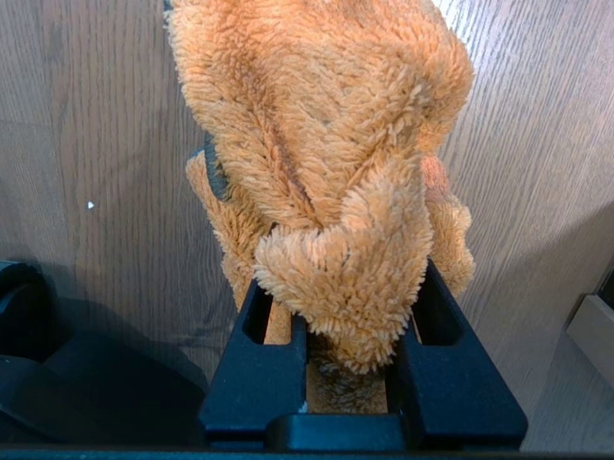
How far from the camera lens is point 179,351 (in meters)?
0.47

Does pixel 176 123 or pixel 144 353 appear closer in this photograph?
pixel 176 123

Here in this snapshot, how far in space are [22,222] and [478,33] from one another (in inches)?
18.17

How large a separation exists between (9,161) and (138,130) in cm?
13.5

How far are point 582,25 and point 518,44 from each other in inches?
2.08

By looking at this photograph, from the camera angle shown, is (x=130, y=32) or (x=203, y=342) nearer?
(x=130, y=32)

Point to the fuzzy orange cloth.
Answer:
[322, 147]

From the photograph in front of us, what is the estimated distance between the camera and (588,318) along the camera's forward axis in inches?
16.78

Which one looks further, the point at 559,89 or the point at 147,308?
the point at 147,308

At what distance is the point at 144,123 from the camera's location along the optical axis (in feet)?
1.20

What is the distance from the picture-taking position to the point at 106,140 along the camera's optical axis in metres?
0.38

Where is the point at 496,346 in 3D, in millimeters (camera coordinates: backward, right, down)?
(-462, 214, 132)

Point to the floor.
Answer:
(54, 127)

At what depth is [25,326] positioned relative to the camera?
1.401ft

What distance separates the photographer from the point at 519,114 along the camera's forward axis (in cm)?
36.0

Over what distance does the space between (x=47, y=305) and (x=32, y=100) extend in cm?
22.4

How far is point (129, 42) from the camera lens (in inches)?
13.35

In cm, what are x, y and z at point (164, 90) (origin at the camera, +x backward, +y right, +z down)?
(-35.4, -12.3, -12.0)

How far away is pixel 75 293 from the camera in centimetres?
44.6
